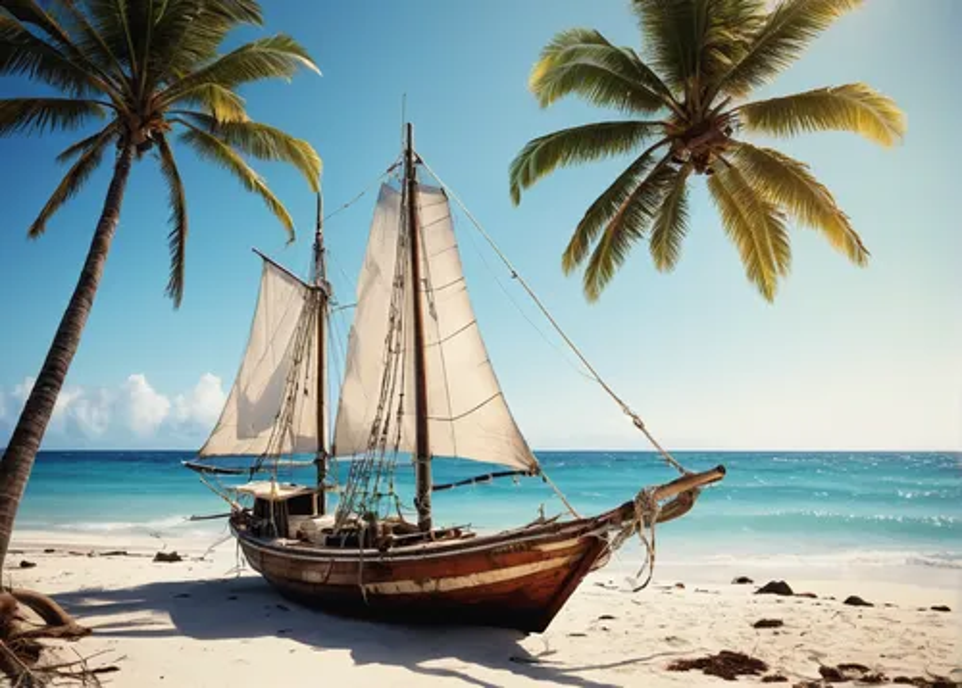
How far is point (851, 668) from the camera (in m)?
7.238
